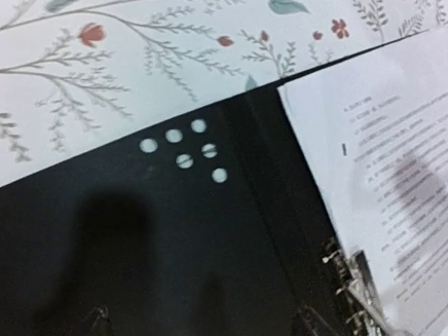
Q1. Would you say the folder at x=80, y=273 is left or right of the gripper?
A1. left

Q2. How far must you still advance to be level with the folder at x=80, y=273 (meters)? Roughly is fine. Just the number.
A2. 0.06

